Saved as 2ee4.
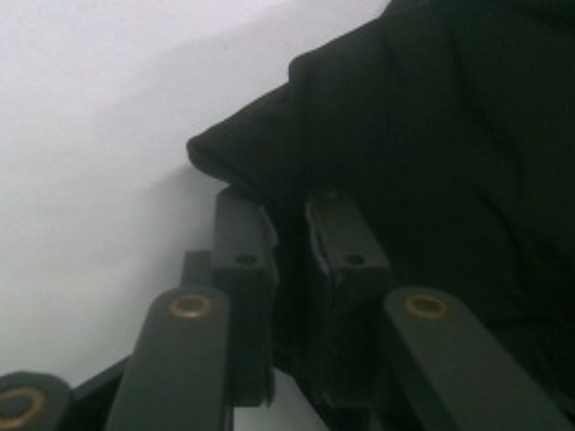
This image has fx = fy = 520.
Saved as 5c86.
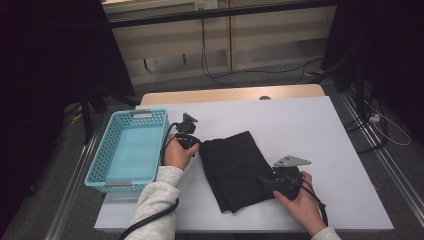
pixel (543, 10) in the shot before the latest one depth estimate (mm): 162
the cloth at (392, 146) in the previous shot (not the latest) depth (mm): 123
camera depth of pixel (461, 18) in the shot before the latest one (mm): 146
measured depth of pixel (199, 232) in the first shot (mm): 117
